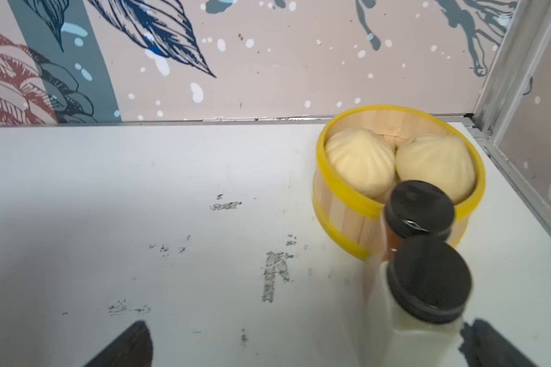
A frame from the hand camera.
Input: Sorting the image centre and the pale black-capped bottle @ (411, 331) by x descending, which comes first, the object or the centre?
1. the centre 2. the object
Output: 2
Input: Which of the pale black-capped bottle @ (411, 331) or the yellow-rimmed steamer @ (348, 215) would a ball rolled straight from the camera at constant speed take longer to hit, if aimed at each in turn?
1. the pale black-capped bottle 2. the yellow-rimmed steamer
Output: 2
